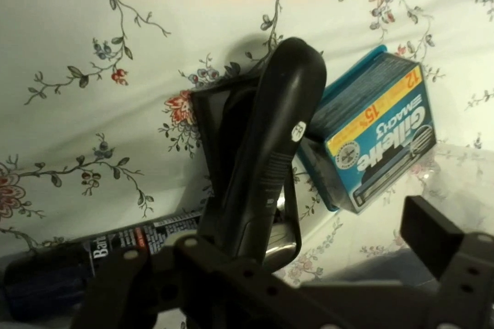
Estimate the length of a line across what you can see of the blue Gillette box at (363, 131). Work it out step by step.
Physical size: about 10.5 cm
Edge pixels: (312, 178), (423, 79)
Apparent size = sqrt((423 - 312)^2 + (178 - 79)^2) = 149 px
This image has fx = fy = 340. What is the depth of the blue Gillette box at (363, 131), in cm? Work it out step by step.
Distance = focal length * physical size / apparent size = 340 * 10.5 / 149 = 24.0 cm
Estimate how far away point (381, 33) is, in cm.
24.2
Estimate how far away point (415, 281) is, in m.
0.32
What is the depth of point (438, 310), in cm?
7.5
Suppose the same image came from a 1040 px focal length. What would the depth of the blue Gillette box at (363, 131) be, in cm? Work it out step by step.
Distance = focal length * physical size / apparent size = 1040 * 10.5 / 149 = 73.3 cm
